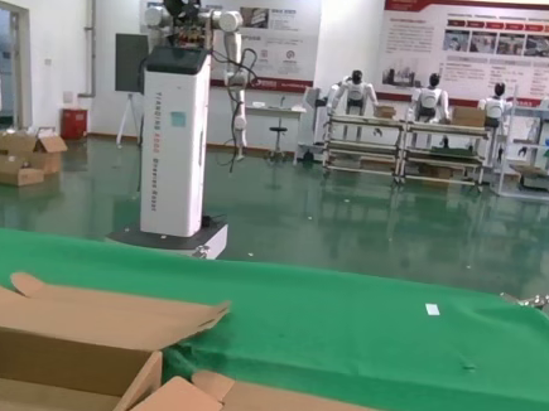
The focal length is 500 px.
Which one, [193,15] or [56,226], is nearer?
[193,15]

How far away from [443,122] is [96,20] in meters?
4.900

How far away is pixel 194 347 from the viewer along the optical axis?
0.532 metres

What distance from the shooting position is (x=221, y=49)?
9.258 ft

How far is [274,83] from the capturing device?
6826 millimetres

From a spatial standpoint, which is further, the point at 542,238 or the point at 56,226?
the point at 542,238

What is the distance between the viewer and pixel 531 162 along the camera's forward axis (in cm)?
591.6

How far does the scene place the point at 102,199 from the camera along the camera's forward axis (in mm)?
4295

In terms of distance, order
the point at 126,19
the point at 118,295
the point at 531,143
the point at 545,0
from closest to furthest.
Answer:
1. the point at 118,295
2. the point at 531,143
3. the point at 545,0
4. the point at 126,19

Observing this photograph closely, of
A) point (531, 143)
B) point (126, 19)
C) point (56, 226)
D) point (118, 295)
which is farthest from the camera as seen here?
point (126, 19)

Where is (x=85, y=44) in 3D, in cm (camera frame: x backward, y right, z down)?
(-706.6, -269.4, -228.5)

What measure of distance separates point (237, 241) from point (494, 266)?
1.792 meters

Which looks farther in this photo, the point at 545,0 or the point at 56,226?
the point at 545,0

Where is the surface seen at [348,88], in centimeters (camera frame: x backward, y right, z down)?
(-638.6, 93.8, -147.1)

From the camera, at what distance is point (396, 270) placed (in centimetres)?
319.8

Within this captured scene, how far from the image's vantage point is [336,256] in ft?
11.033

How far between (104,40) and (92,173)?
101.49 inches

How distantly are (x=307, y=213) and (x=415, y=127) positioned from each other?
2.523 metres

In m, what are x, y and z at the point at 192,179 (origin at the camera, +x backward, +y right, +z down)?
(-2.546, -0.422, -0.131)

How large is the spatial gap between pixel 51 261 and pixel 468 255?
3.395 meters

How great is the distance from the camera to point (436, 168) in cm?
625.4

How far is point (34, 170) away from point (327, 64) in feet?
12.821

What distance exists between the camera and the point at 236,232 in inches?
144.79
